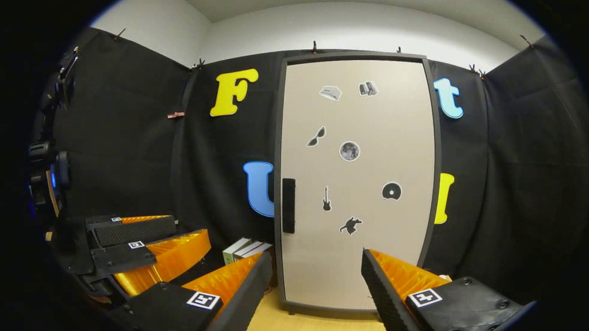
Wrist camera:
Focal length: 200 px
Operator: What's the spatial distance between pixel (265, 45) and pixel (210, 146)? Give it in mm. Reply in plain English.
Robot: Roughly 849mm.
Operator: Out of pixel (283, 301) and pixel (265, 45), which one is the farther away? Reply in plain English.
Robot: That would be pixel (265, 45).
Operator: Let me know the depth of pixel (228, 102). Give it in mm. Reply in plain English.
Robot: It's 978mm away.
